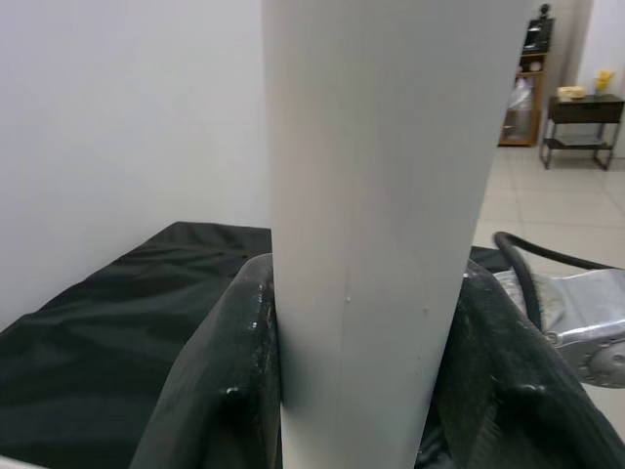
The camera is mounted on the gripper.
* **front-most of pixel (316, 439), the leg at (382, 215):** the leg at (382, 215)
